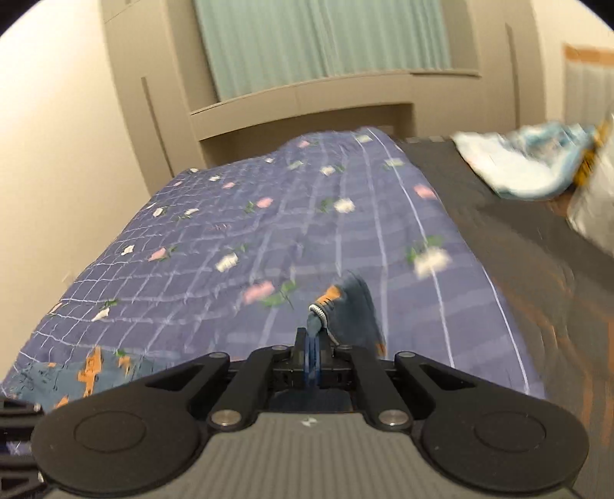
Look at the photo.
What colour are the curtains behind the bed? Pale green
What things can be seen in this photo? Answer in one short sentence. A black and grey gripper, a bed with a patterned sheet, pieces of blue and orange cloth, a headboard, cabinets and curtains are in view.
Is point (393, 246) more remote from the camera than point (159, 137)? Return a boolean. false
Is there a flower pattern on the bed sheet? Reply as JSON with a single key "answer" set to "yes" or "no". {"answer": "yes"}
